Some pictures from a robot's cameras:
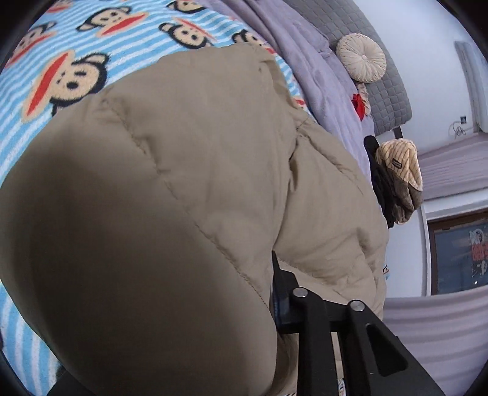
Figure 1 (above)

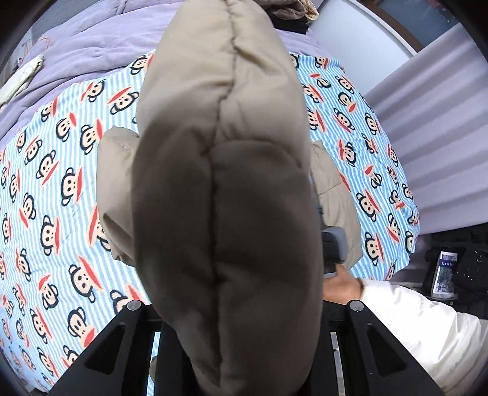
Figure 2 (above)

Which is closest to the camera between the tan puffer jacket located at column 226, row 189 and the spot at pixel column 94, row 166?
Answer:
the tan puffer jacket located at column 226, row 189
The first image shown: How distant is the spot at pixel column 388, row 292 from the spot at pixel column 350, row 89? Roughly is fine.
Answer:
about 135 cm
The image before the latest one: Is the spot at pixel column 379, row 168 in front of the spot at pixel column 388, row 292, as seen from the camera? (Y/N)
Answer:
Y
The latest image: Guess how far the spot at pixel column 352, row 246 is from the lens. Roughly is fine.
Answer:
about 33 cm
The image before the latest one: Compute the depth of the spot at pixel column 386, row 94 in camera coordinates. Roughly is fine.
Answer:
about 94 cm
